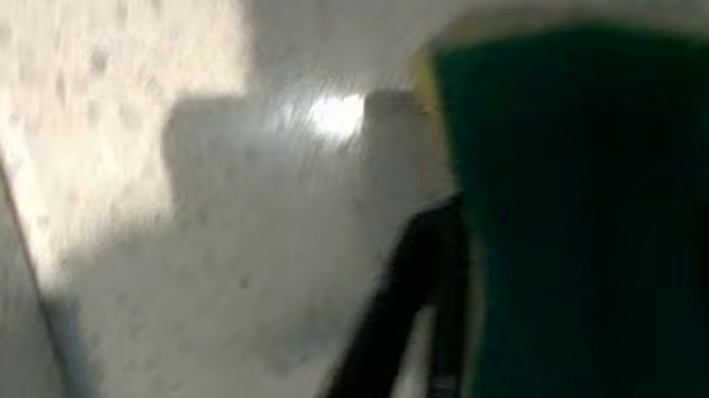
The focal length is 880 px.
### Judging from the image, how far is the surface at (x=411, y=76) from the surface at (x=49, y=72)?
It comes to 6.3 centimetres.

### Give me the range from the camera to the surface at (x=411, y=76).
I'd say 15.4 centimetres.

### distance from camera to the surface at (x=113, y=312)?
Somewhere near 17.6 centimetres.

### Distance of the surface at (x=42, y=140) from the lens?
Depth: 16.9 centimetres.

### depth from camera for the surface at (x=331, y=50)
Close to 15.6 centimetres.

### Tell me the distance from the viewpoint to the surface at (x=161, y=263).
It's roughly 17.2 centimetres from the lens.

